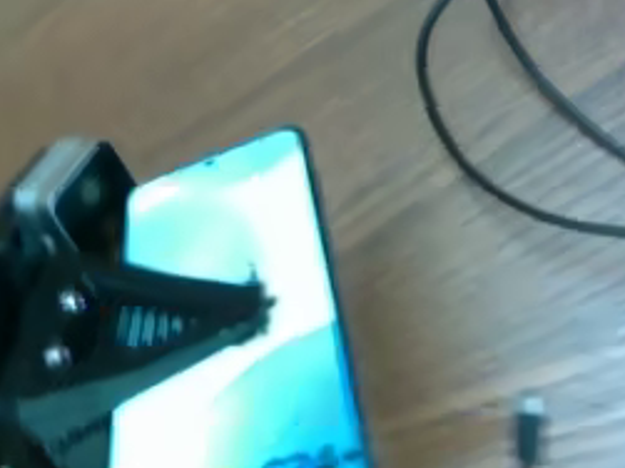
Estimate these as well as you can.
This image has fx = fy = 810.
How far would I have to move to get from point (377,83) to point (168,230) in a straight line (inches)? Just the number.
8.9
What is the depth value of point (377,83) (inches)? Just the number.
18.2
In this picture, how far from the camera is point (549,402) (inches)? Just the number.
15.1
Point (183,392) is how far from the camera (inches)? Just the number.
9.3
